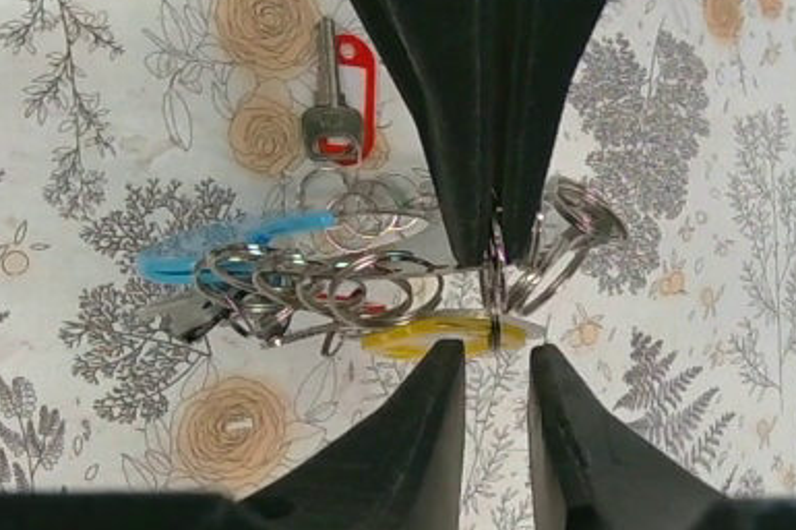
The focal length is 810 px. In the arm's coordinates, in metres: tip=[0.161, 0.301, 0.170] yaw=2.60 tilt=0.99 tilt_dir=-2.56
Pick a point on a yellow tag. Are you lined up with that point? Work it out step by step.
Yellow tag: at (406, 342)
Where the gripper would land if it went straight down: (248, 304)
Gap right in the image ≈ -0.007 m, after correcting for the viewing angle (in raw pixels, the point is right of the landing spot)
Gap up in the image ≈ 0.002 m
Image right, in the arm's axes = (cos(yaw), sin(yaw)) = (cos(2.60), sin(2.60)) = (-0.857, 0.516)
Image up, in the arm's axes = (-sin(yaw), cos(yaw)) = (-0.516, -0.857)
Move = gap right · image right + gap up · image up = -0.007 · (-0.857, 0.516) + 0.002 · (-0.516, -0.857) = (0.005, -0.005) m
Goal = tip + move = (0.161, 0.301) + (0.005, -0.005) = (0.166, 0.296) m
Length of the move = √(0.005² + (-0.005)²) = 0.007 m
Lined up (within 0.02 m)? 0.007 < 0.02, so yes
